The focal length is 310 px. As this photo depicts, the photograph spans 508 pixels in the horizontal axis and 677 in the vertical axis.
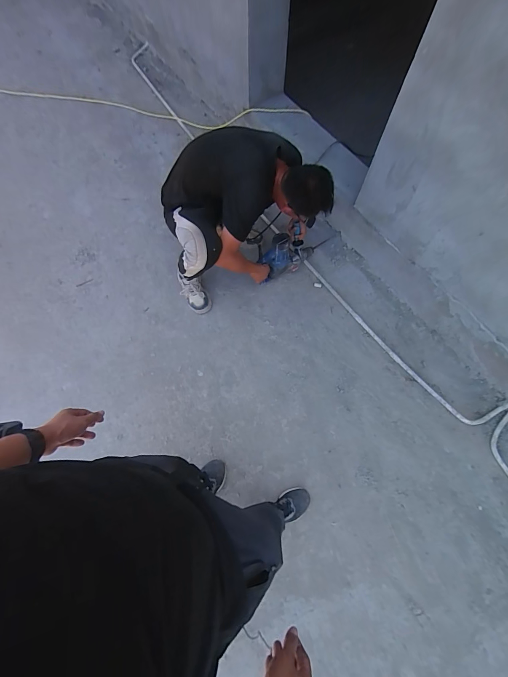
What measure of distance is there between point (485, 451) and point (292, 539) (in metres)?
0.939

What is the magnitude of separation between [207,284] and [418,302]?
3.598 feet

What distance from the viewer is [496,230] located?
42.04 inches

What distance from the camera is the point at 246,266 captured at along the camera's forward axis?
1.349 meters

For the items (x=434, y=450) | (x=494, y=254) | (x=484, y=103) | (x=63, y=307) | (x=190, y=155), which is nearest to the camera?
(x=484, y=103)

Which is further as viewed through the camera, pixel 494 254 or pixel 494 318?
pixel 494 318

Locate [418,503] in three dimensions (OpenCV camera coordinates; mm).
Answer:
(702, 704, 1323)

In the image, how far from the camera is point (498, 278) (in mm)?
1160

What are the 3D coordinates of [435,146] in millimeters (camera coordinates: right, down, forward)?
(631, -669, 1081)

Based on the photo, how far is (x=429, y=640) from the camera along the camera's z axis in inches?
45.53

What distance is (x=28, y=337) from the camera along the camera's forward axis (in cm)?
157.9

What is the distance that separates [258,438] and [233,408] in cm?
17.6

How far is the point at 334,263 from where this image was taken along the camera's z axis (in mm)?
1746

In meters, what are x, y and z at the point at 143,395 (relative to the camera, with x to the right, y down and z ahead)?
(-0.535, 0.277, 1.509)

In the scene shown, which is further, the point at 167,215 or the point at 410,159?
the point at 167,215

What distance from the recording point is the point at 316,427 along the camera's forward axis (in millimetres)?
1446

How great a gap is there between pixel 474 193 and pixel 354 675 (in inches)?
69.61

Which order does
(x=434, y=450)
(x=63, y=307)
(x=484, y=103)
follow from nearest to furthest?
(x=484, y=103) < (x=434, y=450) < (x=63, y=307)

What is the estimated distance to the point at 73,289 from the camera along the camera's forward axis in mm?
1701

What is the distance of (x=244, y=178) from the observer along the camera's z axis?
47.18 inches

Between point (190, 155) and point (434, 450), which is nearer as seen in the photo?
point (190, 155)

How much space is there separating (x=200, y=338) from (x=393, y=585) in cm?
131.8

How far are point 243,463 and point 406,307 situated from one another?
1144 millimetres
